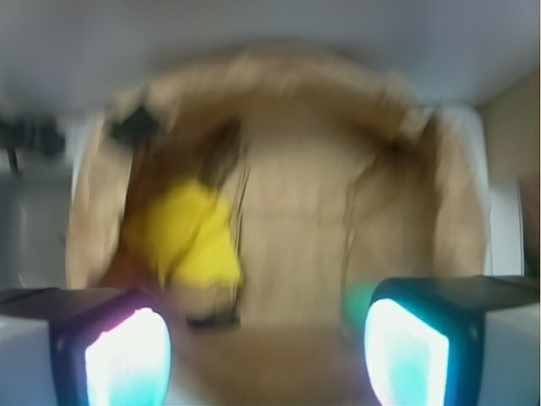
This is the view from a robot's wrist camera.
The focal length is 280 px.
### Quick one: depth of the point at <159, 289>?
A: 251 millimetres
B: 169 millimetres
C: 373 millimetres
A

### Distance between the point at <316, 170> and the point at <338, 183> please
A: 2 millimetres
B: 24 millimetres
C: 5 millimetres
D: 11 millimetres
B

### From where this photo was taken, how far away is the point at <364, 219>?
A: 126 millimetres
B: 259 millimetres
C: 61 millimetres
B

### Please tell me the depth of the point at <338, 183> as seen from the camera.
A: 58 millimetres
B: 123 millimetres
C: 27 millimetres
D: 263 millimetres
D

### Length of the straight line joining the point at <364, 219> and the point at <271, 209>?
A: 55 millimetres
B: 87 millimetres
B

